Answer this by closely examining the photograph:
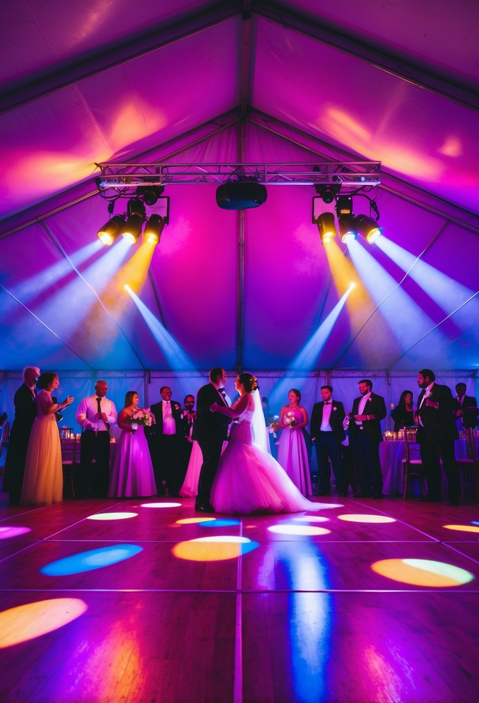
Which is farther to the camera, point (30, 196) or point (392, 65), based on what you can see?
point (30, 196)

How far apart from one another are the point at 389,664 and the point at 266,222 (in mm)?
7527

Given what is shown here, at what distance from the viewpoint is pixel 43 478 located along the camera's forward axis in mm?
5410

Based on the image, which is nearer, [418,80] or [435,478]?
[418,80]

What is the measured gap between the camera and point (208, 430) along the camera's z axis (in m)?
4.84

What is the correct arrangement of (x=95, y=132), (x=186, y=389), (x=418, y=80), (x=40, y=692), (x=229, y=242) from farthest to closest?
1. (x=186, y=389)
2. (x=229, y=242)
3. (x=95, y=132)
4. (x=418, y=80)
5. (x=40, y=692)

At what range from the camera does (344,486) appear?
6625 millimetres

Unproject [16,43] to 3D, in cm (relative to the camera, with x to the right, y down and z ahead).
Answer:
(-187, -258, 384)

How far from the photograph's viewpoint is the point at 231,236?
8406 mm

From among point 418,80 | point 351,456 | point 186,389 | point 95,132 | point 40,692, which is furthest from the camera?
point 186,389

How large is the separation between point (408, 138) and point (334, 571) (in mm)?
5038

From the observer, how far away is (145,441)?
21.9 feet

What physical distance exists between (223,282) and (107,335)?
289 centimetres

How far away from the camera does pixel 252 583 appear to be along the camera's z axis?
219 cm

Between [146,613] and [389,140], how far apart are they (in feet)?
19.2

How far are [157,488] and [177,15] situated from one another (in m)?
6.28

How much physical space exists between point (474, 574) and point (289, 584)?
3.27 feet

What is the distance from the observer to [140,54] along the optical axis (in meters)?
4.83

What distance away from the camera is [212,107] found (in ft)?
22.5

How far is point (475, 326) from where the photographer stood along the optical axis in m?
9.09

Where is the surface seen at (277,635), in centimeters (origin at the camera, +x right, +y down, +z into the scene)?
(13, 99, 161)

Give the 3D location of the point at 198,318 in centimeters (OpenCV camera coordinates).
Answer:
(-88, -71, 977)

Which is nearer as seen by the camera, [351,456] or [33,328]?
[351,456]
